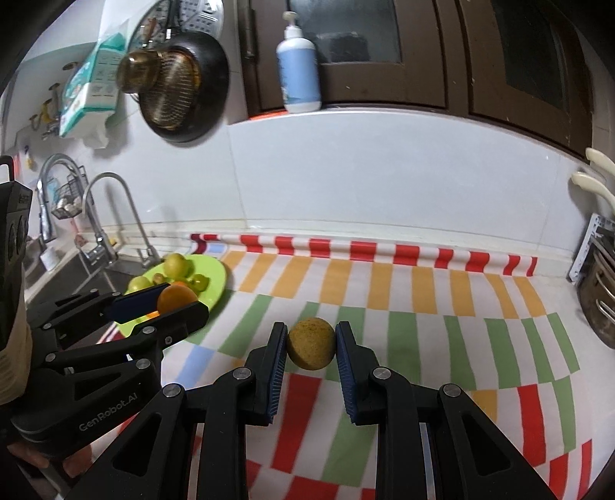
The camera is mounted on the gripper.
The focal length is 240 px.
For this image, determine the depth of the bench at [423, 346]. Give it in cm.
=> approximately 25.1 cm
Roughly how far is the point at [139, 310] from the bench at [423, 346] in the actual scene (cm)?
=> approximately 29.0 cm
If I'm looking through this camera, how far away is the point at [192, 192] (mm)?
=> approximately 438 mm
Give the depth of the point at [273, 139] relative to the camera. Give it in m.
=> approximately 0.338 m
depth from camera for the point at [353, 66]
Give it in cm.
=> approximately 28.8 cm
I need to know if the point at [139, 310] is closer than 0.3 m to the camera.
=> yes
